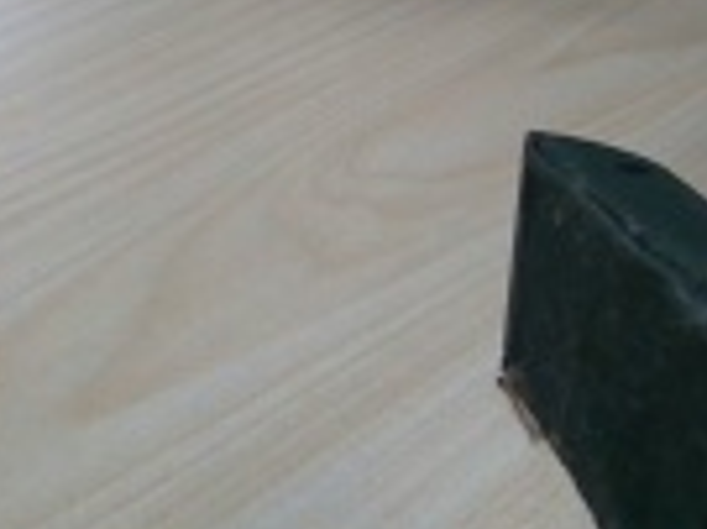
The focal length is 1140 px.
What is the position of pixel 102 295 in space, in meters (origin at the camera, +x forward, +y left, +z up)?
(0.204, 0.046, -0.006)

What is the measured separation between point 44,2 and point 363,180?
120 millimetres

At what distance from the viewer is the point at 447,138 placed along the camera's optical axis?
256 millimetres

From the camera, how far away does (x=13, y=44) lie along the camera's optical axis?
0.28 meters

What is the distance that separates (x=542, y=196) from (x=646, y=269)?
0.02 metres

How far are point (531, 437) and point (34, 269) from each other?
0.09 meters

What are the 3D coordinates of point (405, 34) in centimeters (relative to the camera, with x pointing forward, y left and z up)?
(29.7, -1.3, 6.0)

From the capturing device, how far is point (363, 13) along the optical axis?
0.31 metres

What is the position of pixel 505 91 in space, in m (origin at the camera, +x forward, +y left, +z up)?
(0.275, -0.035, 0.041)

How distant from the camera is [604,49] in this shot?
297mm

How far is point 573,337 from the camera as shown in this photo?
0.323 ft

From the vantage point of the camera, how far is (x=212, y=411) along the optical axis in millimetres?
184

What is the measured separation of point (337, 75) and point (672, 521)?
204 millimetres

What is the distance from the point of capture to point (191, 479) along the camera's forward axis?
0.566 ft

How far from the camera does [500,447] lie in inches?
7.24

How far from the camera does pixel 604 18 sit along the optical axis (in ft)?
1.02
